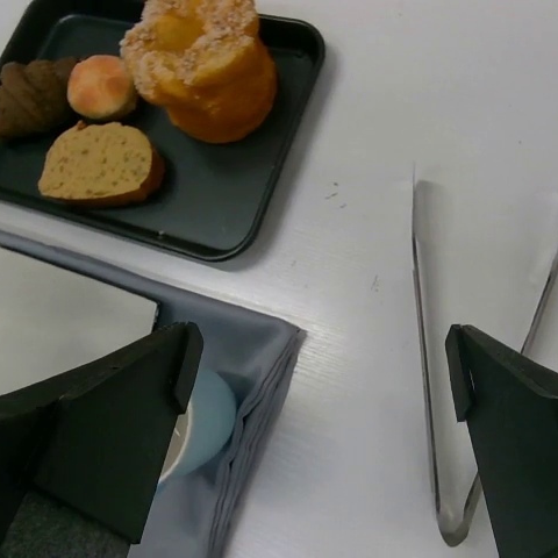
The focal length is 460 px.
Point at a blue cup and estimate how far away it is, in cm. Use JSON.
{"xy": [204, 429], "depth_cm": 28.0}
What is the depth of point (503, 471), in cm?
10.6
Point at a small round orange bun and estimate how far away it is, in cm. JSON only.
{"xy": [102, 93], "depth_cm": 41.8}
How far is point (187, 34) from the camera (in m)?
0.38
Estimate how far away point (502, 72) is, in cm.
39.3
